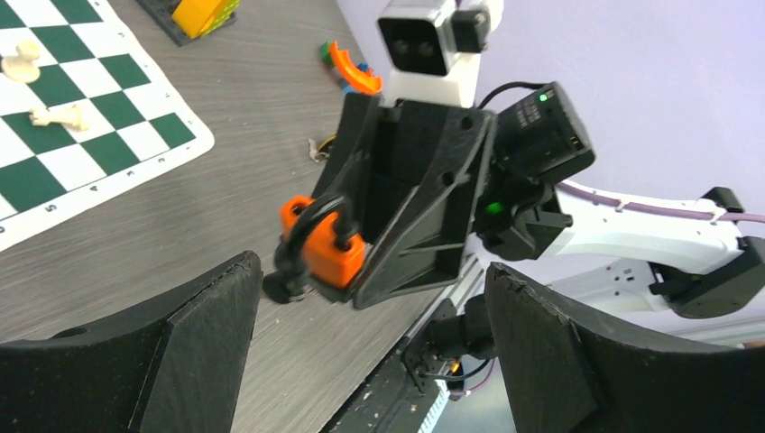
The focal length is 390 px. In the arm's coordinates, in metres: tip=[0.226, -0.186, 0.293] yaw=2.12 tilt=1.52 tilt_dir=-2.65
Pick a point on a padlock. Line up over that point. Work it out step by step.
Padlock: at (320, 244)
Spot straight below the gripper: (111, 381)
Error right in the picture ≈ -0.005 m, ignoring height (the point only appears right of the landing spot because of the viewpoint)
Error up in the picture ≈ 0.019 m
Picture right, in the arm's axes = (cos(yaw), sin(yaw)) = (cos(2.12), sin(2.12)) = (-0.522, 0.853)
Picture up, in the arm's axes = (-sin(yaw), cos(yaw)) = (-0.853, -0.522)
Move = error right × picture right + error up × picture up = -0.005 × (-0.522, 0.853) + 0.019 × (-0.853, -0.522) = (-0.014, -0.014) m
Goal = tip + move = (0.226, -0.186) + (-0.014, -0.014) = (0.212, -0.200) m
Length of the move = √((-0.014)² + (-0.014)²) = 0.01980 m
Lined up before moving (within 0.02 m)? 0.01980 < 0.02, so yes
